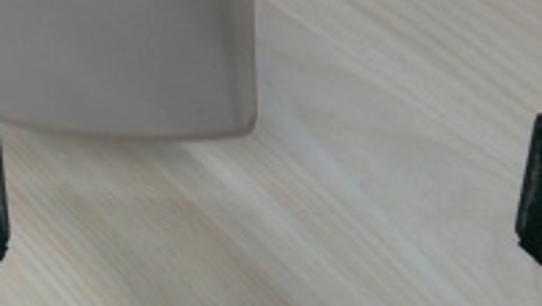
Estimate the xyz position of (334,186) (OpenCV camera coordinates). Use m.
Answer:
(0.021, 0.011, 0.206)

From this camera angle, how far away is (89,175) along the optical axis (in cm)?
20.1

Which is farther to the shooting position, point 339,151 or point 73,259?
point 339,151

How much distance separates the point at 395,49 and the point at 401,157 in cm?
4.4

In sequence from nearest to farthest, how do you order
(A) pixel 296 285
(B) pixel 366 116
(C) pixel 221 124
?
1. (C) pixel 221 124
2. (A) pixel 296 285
3. (B) pixel 366 116

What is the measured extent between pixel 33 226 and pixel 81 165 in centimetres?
2.6

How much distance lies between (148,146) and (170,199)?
22mm

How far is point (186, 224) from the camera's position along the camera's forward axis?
19.8 centimetres

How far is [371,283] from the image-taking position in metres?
0.20

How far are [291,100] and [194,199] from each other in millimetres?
52

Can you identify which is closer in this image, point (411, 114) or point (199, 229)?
point (199, 229)

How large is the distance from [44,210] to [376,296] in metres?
0.11

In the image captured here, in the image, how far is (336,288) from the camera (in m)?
0.19

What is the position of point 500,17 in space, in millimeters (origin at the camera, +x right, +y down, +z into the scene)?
(90, -54, 236)

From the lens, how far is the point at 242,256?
0.20 meters

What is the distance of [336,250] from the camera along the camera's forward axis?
19.8cm

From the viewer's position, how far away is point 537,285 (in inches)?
7.84

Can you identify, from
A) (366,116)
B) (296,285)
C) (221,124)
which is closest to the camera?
(221,124)

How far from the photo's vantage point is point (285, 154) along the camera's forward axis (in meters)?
0.21

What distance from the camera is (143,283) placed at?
0.19m

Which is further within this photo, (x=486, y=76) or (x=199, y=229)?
(x=486, y=76)

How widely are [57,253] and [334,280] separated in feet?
0.30

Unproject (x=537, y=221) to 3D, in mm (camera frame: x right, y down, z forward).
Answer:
(43, 11, 100)
